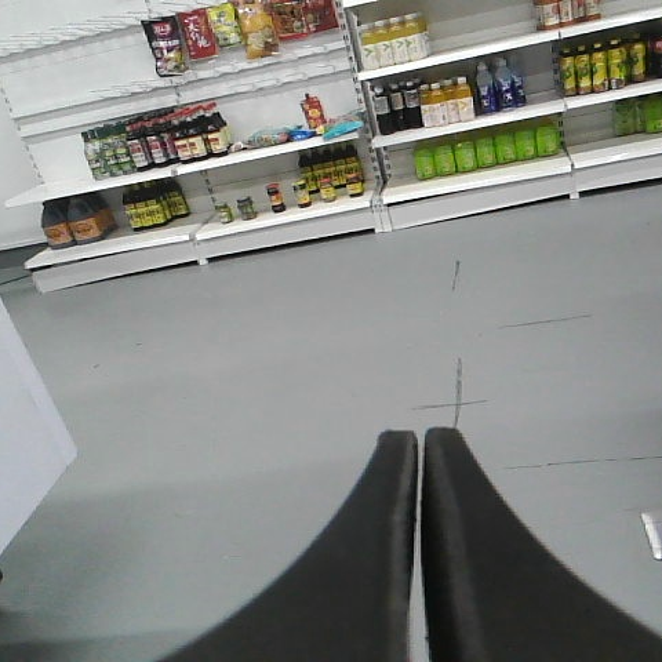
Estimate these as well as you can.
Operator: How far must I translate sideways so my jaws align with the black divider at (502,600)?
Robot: Just about 0.8 centimeters right.
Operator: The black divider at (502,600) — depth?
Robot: It's roughly 6.8 centimeters from the lens.
